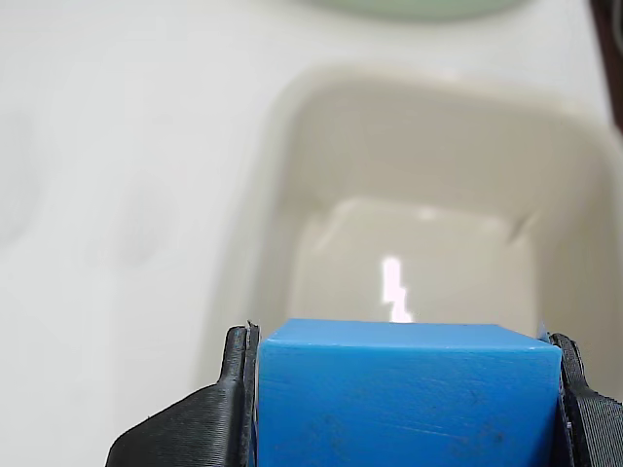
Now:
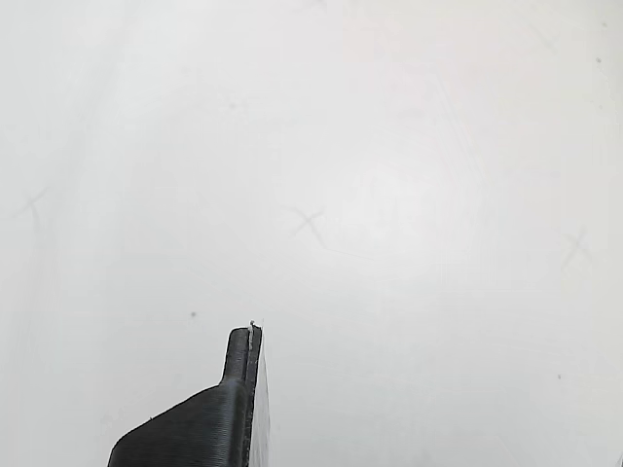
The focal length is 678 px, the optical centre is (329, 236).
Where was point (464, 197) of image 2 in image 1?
out of view
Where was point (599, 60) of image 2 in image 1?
out of view
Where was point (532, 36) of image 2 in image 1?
out of view
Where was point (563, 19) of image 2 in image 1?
out of view
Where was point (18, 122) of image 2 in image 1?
out of view
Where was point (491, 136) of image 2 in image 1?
out of view
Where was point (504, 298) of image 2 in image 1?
out of view
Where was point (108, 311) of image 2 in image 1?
out of view
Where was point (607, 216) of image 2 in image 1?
out of view
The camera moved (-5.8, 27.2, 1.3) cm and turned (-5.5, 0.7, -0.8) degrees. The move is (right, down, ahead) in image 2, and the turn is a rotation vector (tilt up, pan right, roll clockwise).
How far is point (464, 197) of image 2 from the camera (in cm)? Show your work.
In image 1: out of view, so can't triangulate
Depth by eye ≈ 30.8 cm
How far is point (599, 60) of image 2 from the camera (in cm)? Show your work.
In image 1: out of view, so can't triangulate
Depth by eye ≈ 35.9 cm
